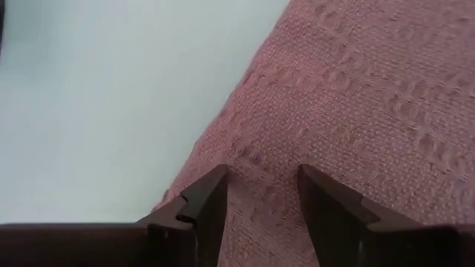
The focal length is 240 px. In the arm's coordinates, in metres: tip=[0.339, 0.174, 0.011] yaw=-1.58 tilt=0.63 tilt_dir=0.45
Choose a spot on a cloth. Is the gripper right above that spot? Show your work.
Cloth: pixel (261, 178)
Where the gripper would land: (266, 176)
Gap right in the image ~ -0.003 m
Gap up in the image ~ -0.001 m
Image right, in the arm's axes = (cos(yaw), sin(yaw)) = (cos(-1.58), sin(-1.58)) = (-0.009, -1.000)
Image up, in the arm's axes = (-sin(yaw), cos(yaw)) = (1.000, -0.009)
Move = gap right * image right + gap up * image up = -0.003 * (-0.009, -1.000) + (-0.001) * (1.000, -0.009) = (-0.001, 0.003) m
Target = tip + move = (0.339, 0.174) + (-0.001, 0.003) = (0.338, 0.177) m
Length of the move = sqrt((-0.001)**2 + 0.003**2) = 0.003 m
Lined up (within 0.02 m)? 0.003 < 0.02, so yes
